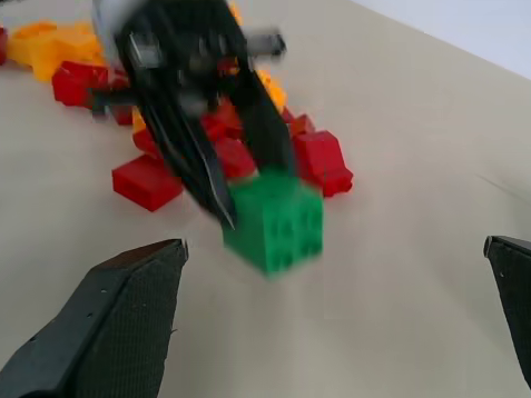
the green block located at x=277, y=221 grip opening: 4.0 centimeters
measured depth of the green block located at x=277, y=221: 18.8 centimeters
